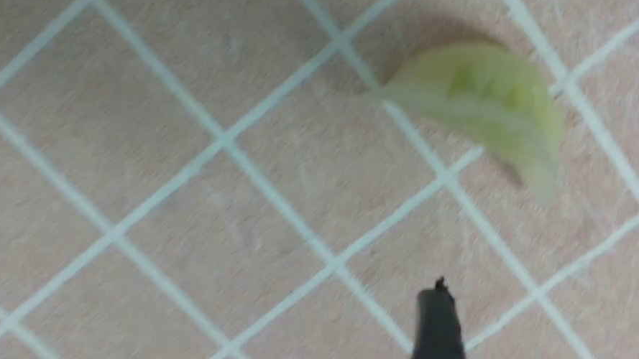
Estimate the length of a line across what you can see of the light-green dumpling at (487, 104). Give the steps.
True span: about 2.5 cm
Edges: (466, 138), (518, 55)
Span in pixels = sqrt((518 - 466)^2 + (138 - 55)^2) = 98 px
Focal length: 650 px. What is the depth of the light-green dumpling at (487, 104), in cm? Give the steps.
Distance from the camera = focal length * true span / span in pixels = 650 * 2.5 / 98 = 16.6 cm
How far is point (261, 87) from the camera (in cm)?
17.5
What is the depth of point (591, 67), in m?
0.181
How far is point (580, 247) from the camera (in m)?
0.197
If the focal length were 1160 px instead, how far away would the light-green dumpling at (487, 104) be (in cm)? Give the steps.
Distance from the camera = focal length * true span / span in pixels = 1160 * 2.5 / 98 = 29.6 cm
